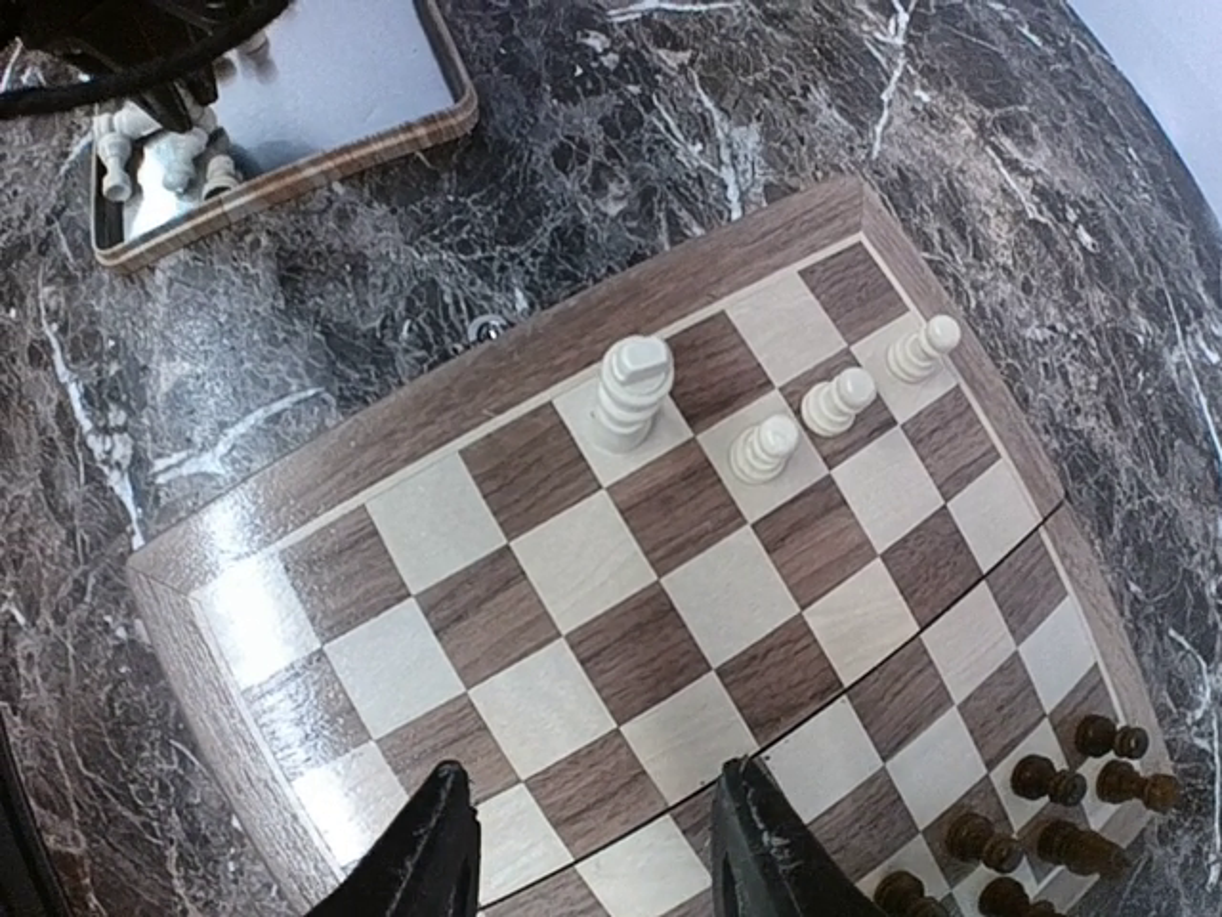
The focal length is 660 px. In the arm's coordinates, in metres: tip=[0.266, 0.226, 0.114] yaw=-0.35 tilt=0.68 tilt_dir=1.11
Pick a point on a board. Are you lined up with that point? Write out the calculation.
Board: at (531, 606)
Where the gripper would land, going straight down: (572, 717)
Error right in the image ~ -0.010 m
Error up in the image ~ 0.030 m
Image right, in the arm's axes = (cos(yaw), sin(yaw)) = (cos(-0.35), sin(-0.35)) = (0.939, -0.343)
Image up, in the arm's axes = (-sin(yaw), cos(yaw)) = (0.343, 0.939)
Move = error right * image right + error up * image up = -0.010 * (0.939, -0.343) + 0.030 * (0.343, 0.939) = (0.001, 0.032) m
Target = tip + move = (0.266, 0.226) + (0.001, 0.032) = (0.267, 0.258) m
Distance to move = sqrt(0.001**2 + 0.032**2) = 0.032 m
Lined up (within 0.02 m)? 0.032 >= 0.02, so no
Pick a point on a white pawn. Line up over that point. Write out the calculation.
White pawn: at (913, 358)
Where the gripper would land, going straight down: (572, 717)
Error right in the image ~ 0.107 m
Error up in the image ~ 0.103 m
Image right, in the arm's axes = (cos(yaw), sin(yaw)) = (cos(-0.35), sin(-0.35)) = (0.939, -0.343)
Image up, in the arm's axes = (-sin(yaw), cos(yaw)) = (0.343, 0.939)
Move = error right * image right + error up * image up = 0.107 * (0.939, -0.343) + 0.103 * (0.343, 0.939) = (0.136, 0.060) m
Target = tip + move = (0.266, 0.226) + (0.136, 0.060) = (0.402, 0.286) m
Distance to move = sqrt(0.136**2 + 0.060**2) = 0.149 m
Already lined up (within 0.02 m)? 0.149 >= 0.02, so no
